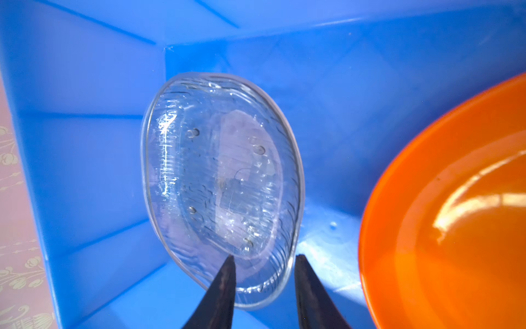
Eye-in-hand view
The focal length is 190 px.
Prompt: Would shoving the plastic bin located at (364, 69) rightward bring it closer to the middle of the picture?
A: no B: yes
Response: A

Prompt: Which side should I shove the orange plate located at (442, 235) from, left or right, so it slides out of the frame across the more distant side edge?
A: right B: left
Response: A

